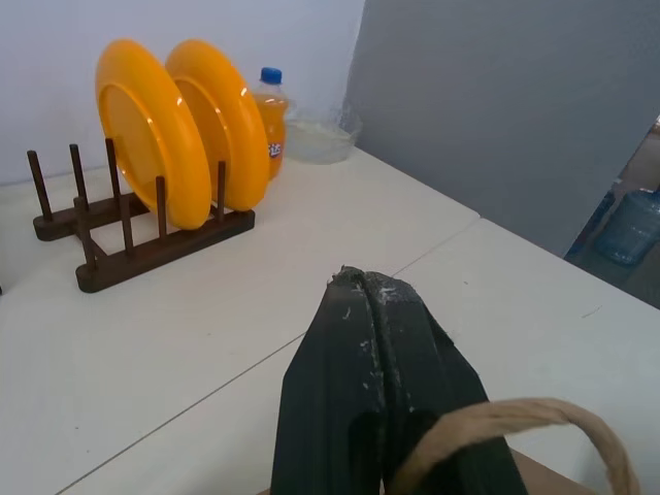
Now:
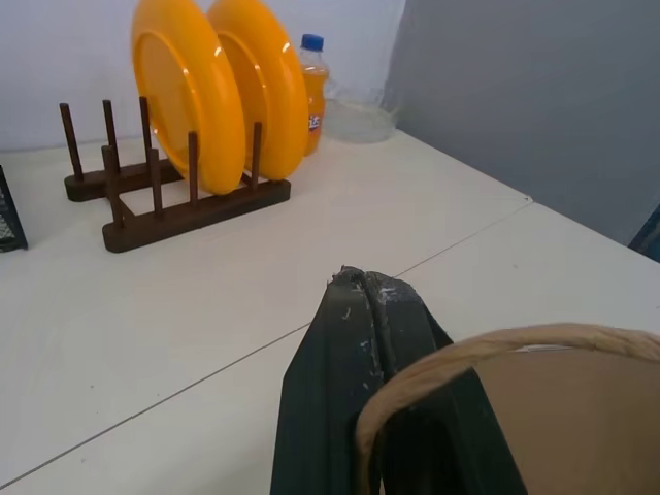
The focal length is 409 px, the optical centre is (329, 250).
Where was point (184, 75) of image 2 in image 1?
[148, 124]
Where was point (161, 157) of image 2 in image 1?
[128, 193]
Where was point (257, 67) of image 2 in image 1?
[217, 111]
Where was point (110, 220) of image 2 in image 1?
[83, 261]
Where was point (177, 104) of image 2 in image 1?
[143, 148]
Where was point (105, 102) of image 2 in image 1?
[72, 147]
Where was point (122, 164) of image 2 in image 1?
[90, 201]
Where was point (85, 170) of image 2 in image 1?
[53, 210]
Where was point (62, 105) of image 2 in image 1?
[30, 152]
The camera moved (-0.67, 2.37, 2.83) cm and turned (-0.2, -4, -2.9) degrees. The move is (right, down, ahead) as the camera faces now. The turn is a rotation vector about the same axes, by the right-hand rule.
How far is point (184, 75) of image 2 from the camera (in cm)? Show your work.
Same point in image 1: (148, 124)
Lens distortion: small
Corrected for the turn = (148, 124) rotated by (0.2, 4, 2.9) degrees = (187, 118)
Shift in y = 118 − 75 = 43 px
Pixels from centre = 118 − 250 = -132 px
Depth = (focal length × move down − pixels from centre × move ahead) / shift = (409 × 2.37 − (-132) × 2.83) / 43 = (969.33 − (-373.56)) / 43 = 1342.89 / 43 = 31.2 cm
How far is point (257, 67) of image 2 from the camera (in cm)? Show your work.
Same point in image 1: (217, 111)
Lens distortion: small
Corrected for the turn = (217, 111) rotated by (0.2, 4, 2.9) degrees = (254, 107)
Shift in y = 107 − 67 = 40 px
Pixels from centre = 107 − 250 = -143 px
Depth = (focal length × move down − pixels from centre × move ahead) / shift = (409 × 2.37 − (-143) × 2.83) / 40 = (969.33 − (-404.69)) / 40 = 1374.02 / 40 = 34.4 cm
